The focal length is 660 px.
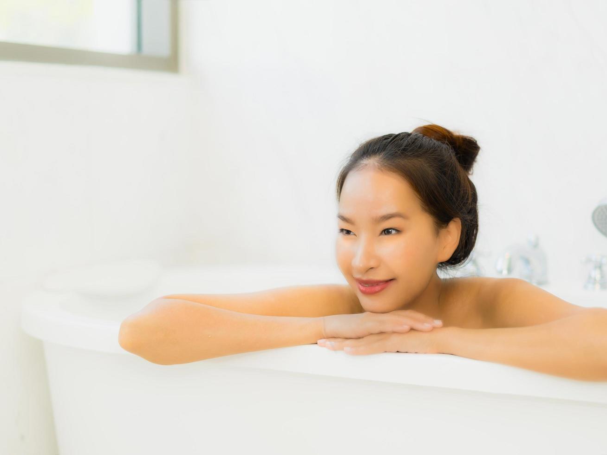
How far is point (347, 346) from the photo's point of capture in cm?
102

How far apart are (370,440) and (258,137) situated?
1.21 meters

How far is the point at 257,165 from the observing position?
207cm

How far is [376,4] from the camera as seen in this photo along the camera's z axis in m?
1.87

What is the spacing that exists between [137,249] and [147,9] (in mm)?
787

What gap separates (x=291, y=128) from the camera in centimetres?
201

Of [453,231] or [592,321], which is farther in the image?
[453,231]

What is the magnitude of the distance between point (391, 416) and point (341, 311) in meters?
0.30

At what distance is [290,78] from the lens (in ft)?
6.55

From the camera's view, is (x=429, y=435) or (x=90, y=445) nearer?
(x=429, y=435)

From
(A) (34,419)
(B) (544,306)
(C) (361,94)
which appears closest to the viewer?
(B) (544,306)

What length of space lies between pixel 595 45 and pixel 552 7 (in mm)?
147

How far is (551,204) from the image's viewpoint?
175 cm

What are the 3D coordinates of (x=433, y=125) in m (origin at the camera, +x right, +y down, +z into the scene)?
(0.25, -0.19, 1.25)

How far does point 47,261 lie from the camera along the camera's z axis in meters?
1.57

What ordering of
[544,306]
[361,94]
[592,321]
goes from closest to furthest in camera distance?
1. [592,321]
2. [544,306]
3. [361,94]

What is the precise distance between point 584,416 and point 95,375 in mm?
830

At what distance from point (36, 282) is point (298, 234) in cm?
78

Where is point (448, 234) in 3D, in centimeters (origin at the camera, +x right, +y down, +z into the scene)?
(26, 1, 119)

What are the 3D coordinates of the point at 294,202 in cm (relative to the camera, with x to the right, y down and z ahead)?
(-3, -8, 203)

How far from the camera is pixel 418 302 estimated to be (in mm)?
1259

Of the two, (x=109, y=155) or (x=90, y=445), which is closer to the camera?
(x=90, y=445)

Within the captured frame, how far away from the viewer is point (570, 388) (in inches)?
36.4
